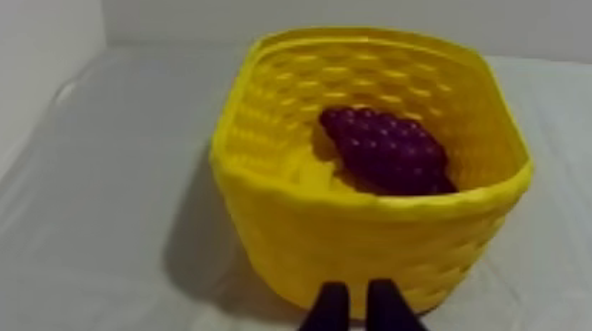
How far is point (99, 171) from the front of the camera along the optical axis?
492 millimetres

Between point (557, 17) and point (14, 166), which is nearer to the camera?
point (14, 166)

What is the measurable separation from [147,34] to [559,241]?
576mm

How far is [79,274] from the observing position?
0.387m

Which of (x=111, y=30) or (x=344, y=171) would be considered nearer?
(x=344, y=171)

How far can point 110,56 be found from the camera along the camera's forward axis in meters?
0.707

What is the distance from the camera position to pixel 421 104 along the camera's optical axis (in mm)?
466

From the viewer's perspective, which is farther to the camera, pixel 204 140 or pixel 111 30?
pixel 111 30

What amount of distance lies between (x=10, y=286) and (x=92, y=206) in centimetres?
10.5

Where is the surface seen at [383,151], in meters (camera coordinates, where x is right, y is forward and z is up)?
(0.068, 0.431, 0.011)

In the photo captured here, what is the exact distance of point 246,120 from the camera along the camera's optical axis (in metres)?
0.397

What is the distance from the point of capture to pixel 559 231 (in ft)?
1.283

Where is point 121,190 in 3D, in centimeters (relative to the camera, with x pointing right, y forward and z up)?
(-15.3, 46.7, -2.2)

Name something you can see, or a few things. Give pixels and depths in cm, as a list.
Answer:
- basket [358,234]: 27.3 cm

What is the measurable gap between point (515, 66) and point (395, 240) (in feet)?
1.456

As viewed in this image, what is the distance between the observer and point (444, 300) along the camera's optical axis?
350mm

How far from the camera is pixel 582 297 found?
1.105ft

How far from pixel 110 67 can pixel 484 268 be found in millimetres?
520
